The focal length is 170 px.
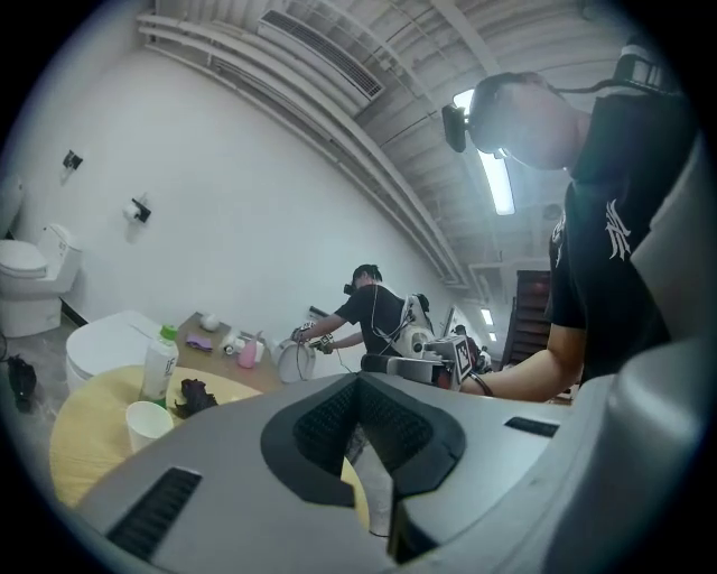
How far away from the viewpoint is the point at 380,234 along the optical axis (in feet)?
6.571

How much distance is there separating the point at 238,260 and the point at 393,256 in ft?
5.696

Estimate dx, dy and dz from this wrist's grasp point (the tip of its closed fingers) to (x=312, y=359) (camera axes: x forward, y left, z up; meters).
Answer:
(1.161, 0.377, -0.526)

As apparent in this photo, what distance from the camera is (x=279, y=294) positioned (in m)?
1.342

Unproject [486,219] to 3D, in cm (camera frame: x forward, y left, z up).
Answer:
(174.5, -161.1, 85.0)

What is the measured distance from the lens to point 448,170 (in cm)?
145.6

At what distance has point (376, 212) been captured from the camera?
1958mm

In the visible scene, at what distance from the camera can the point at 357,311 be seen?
2.894 ft

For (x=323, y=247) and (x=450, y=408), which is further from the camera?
(x=323, y=247)

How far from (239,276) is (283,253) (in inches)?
15.87

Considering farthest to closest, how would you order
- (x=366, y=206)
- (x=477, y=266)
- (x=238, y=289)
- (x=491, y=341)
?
(x=491, y=341) → (x=477, y=266) → (x=366, y=206) → (x=238, y=289)

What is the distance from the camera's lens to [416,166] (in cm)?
158.7

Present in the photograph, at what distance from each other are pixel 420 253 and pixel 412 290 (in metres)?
0.610

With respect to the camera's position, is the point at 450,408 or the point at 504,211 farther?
the point at 504,211

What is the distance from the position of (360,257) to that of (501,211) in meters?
1.504

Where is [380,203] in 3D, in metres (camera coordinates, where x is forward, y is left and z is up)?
(1.802, -0.251, 0.948)

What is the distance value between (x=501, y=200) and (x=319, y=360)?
89.76 inches

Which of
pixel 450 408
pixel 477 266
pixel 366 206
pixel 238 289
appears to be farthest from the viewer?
pixel 477 266

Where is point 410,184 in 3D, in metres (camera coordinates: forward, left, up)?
(1.840, -0.640, 1.253)

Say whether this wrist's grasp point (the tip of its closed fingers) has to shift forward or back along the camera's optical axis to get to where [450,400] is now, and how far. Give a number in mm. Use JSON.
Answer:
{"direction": "back", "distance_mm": 46}

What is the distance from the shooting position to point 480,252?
2.330 metres

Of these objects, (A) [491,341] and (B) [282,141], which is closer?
(B) [282,141]

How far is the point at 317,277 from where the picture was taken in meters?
1.544

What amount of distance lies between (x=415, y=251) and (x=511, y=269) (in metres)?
1.504

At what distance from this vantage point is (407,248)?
233.3 cm

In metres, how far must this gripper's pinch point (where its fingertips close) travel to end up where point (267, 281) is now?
1.385

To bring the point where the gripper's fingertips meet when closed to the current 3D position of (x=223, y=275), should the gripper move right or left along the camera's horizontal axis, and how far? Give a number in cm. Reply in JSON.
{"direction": "left", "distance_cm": 101.0}
